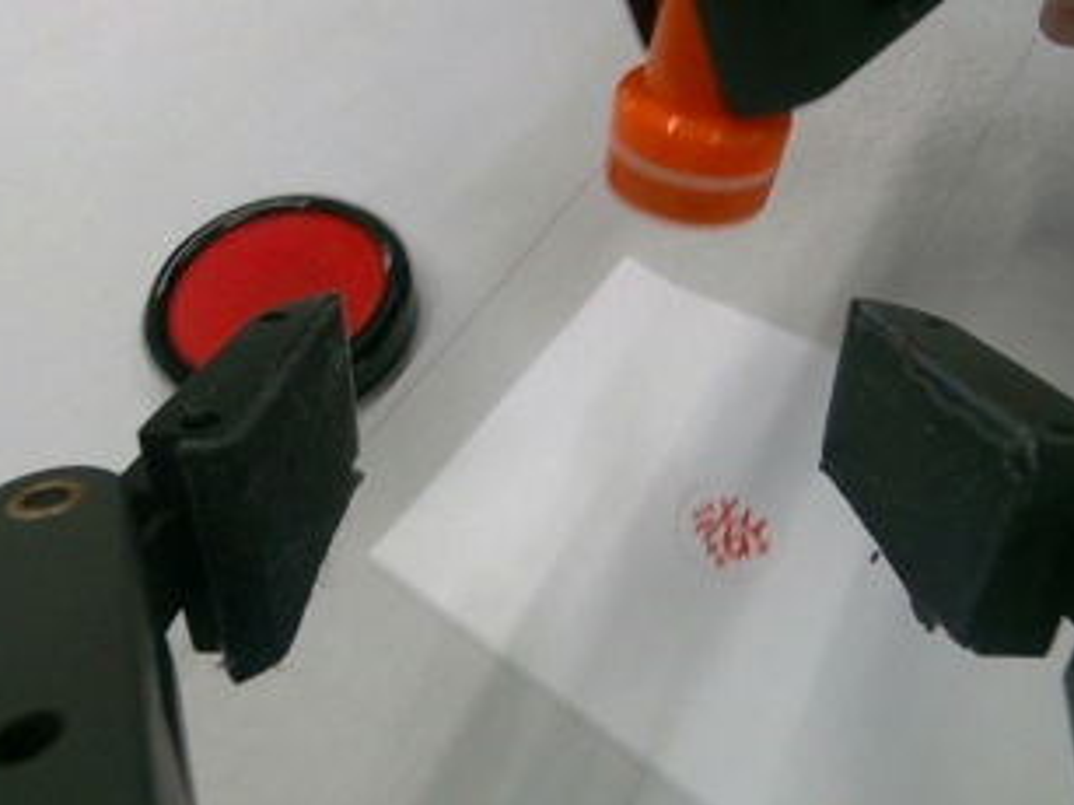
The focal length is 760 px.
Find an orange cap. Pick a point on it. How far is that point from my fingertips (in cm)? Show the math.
Where the fingertips would meet: at (575, 387), depth ≈ 10.8 cm
Orange cap: at (694, 155), depth ≈ 10.7 cm
Ahead = object depth − fingertip depth = 10.7 − 10.8 = -0.1 cm
Right of the fingertips ≈ 1.7 cm
Down from the fingertips ≈ -3.3 cm
Distance = √(ahead² + right² + down²) = √((-0.1)² + 1.7² + (-3.3)²) = 3.7 cm
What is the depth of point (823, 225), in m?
0.213
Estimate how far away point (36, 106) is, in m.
0.261
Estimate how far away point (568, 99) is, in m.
0.248
